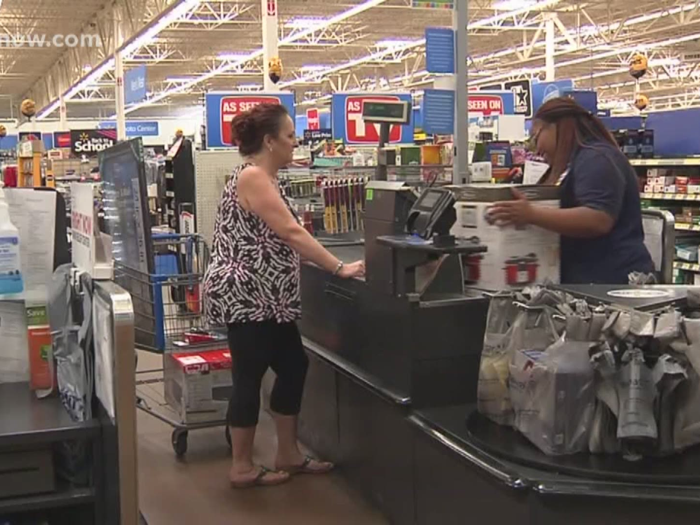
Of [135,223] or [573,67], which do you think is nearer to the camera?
[135,223]

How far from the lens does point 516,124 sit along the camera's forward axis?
1020 cm

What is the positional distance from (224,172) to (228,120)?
3.32 metres

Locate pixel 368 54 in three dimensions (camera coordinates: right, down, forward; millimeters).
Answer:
(505, -5768, 24048)

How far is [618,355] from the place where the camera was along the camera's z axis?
2267 mm

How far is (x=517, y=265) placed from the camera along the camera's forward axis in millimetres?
2944

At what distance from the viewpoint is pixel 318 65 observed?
87.0 ft

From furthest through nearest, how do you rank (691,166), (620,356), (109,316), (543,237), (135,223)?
(691,166)
(135,223)
(543,237)
(620,356)
(109,316)

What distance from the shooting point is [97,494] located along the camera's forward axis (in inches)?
82.4

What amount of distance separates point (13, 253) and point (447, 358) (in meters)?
1.43

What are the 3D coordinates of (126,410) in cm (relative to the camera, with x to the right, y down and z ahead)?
(-49, 32, 188)

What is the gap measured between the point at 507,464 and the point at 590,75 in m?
23.7

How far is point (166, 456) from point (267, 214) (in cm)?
161

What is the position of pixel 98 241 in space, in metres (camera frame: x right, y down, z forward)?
(-0.65, -0.05, 2.25)

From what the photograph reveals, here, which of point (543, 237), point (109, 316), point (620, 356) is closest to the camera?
point (109, 316)

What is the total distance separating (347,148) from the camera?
10.8 metres

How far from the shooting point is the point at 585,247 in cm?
306

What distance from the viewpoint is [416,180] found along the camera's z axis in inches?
195

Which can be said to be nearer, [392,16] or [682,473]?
[682,473]

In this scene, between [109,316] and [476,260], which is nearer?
[109,316]

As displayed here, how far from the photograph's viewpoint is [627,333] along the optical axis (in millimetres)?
2243

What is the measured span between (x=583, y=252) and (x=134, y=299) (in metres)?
2.25

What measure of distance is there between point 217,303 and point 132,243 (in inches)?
33.4
